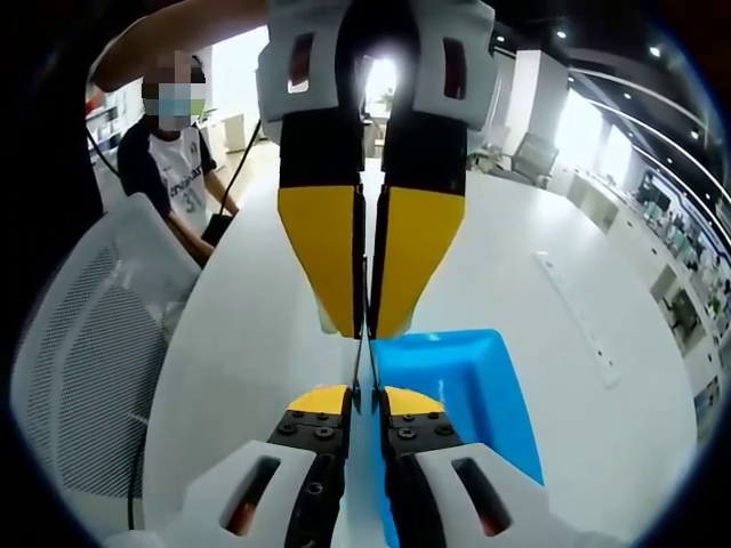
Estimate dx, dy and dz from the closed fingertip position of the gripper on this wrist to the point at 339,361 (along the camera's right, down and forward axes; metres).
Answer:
(-0.031, 0.018, 0.098)

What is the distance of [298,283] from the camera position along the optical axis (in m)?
0.293

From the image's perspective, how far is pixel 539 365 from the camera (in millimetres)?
223

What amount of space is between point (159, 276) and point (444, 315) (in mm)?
366

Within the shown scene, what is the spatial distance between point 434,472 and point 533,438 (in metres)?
0.148

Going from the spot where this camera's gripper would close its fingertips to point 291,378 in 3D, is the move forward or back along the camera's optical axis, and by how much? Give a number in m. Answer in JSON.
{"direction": "forward", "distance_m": 0.080}

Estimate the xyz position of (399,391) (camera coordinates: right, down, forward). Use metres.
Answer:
(0.014, 0.049, 0.096)

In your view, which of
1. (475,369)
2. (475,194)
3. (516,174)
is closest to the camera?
(475,369)

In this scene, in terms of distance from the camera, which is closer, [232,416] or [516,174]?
[232,416]

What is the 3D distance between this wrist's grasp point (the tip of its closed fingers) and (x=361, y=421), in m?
0.083

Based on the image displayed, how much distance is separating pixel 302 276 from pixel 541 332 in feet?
1.083

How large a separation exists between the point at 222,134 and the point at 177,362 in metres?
3.903

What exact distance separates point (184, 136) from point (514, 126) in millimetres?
3957

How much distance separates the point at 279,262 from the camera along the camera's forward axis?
0.319 m

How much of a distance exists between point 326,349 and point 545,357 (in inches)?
10.42

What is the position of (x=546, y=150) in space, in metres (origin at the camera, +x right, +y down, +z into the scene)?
(1.787, -1.290, 1.665)

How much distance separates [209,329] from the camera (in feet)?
0.753

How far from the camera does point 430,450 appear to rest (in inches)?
2.34

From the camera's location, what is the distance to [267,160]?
2.810 meters

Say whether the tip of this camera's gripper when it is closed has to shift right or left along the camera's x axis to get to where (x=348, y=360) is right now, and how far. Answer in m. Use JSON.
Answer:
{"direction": "left", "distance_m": 0.022}

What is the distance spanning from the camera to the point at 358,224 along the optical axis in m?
0.063

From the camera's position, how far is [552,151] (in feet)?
5.330

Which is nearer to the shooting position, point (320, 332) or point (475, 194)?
point (320, 332)

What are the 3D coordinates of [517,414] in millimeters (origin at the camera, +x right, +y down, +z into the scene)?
(122, 111, 146)

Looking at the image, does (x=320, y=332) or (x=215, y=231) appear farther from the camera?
(x=215, y=231)

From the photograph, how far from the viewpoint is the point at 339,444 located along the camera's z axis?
6.2cm

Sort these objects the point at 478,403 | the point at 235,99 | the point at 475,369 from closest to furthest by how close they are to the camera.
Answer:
1. the point at 478,403
2. the point at 475,369
3. the point at 235,99
